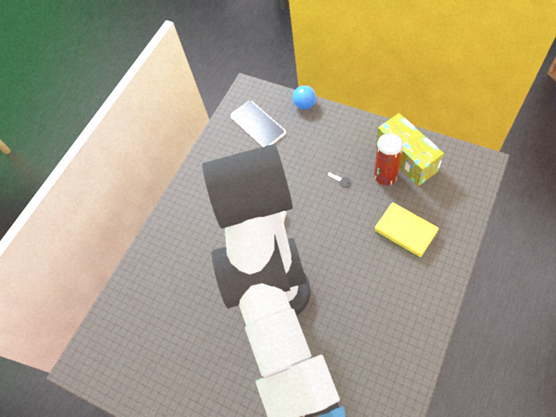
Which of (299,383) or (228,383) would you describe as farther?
(228,383)

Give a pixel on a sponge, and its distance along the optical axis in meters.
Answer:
(406, 230), 1.062 meters

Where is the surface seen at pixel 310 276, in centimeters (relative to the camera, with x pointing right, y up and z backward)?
(6.8, -14.2, -106.5)

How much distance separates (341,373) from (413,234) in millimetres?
318

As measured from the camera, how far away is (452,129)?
1.663 metres

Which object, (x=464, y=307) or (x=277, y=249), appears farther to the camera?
(x=464, y=307)

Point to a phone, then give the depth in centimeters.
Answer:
(258,124), 125.0 centimeters

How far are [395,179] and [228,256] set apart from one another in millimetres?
557

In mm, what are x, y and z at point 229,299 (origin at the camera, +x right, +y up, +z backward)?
(-65, -124, -698)

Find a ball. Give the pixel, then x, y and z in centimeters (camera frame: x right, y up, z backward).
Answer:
(304, 97), at (6.4, 26.5, -121.9)

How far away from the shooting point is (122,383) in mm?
1008

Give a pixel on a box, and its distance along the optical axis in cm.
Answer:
(415, 149), 109.1 cm

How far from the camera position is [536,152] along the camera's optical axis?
1.884 m

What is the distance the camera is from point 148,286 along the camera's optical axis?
1.096m

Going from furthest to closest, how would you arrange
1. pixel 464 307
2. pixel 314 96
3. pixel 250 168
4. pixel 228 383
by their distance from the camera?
pixel 464 307
pixel 314 96
pixel 228 383
pixel 250 168

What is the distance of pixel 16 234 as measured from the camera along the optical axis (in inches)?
42.11

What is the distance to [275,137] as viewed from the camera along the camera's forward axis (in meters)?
1.226

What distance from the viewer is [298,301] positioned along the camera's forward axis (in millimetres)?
1007

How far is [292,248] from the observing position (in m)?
0.890

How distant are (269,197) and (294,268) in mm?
303

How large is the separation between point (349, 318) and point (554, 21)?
846mm
